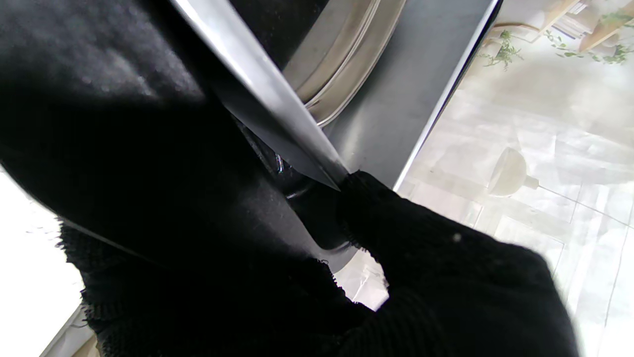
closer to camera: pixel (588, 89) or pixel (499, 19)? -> Pixel (588, 89).
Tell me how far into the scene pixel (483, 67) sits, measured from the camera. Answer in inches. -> Approx. 32.4 in.
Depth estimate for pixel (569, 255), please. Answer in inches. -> Approx. 21.9 in.
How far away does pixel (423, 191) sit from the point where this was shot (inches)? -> Approx. 26.3 in.
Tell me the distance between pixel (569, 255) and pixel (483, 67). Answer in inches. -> Approx. 22.3 in.
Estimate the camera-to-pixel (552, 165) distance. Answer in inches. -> Approx. 25.3 in.
